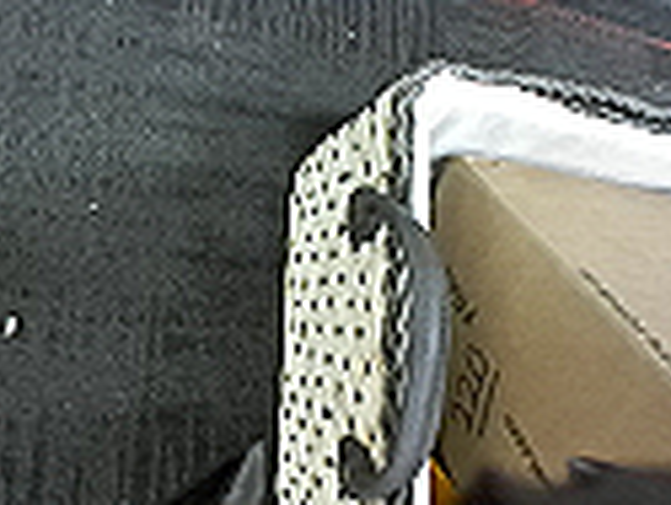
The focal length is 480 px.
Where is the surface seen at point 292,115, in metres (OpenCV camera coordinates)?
(-0.036, -0.115, 0.406)

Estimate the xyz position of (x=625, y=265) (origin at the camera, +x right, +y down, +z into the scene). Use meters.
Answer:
(0.143, 0.007, 0.241)

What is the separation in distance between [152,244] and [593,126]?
0.979 ft

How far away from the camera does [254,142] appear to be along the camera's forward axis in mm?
390

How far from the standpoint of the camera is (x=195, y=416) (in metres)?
0.342

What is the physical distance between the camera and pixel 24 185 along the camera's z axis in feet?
1.057

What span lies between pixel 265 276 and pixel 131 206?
111 millimetres

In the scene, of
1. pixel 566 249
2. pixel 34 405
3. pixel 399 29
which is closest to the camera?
pixel 566 249

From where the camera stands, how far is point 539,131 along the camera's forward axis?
11.34 inches

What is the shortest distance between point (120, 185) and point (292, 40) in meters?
0.192

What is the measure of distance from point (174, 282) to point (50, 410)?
0.380 feet

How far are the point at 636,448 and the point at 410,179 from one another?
5.57 inches

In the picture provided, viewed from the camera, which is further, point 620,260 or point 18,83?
point 18,83

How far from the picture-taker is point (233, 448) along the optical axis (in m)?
0.348

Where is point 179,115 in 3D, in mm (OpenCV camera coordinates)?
(-120, -106, 370)

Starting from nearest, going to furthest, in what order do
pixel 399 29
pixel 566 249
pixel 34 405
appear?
pixel 566 249, pixel 34 405, pixel 399 29

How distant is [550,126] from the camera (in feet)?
0.930

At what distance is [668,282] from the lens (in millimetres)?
244

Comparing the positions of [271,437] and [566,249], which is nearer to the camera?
[566,249]

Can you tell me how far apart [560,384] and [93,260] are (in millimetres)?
298

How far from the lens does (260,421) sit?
35.8cm

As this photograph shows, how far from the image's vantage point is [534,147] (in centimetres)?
30.8
